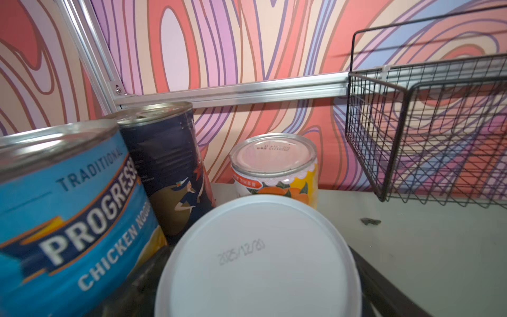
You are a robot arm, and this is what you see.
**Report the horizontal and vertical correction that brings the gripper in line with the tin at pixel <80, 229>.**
left by 6.4cm, up by 3.6cm

